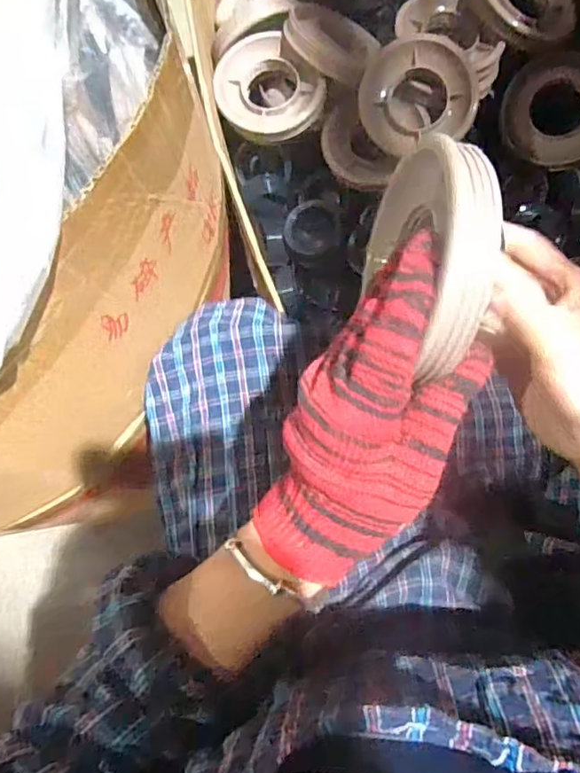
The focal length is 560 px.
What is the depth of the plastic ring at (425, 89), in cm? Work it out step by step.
Edges: (400, 37), (399, 159)
Real size ≈ 13.3 cm
Size in the image = √((400 - 399)² + (159 - 37)²) = 122 px
Distance from the camera = focal length · real size / size in the image = 560 · 13.3 / 122 = 61.0 cm
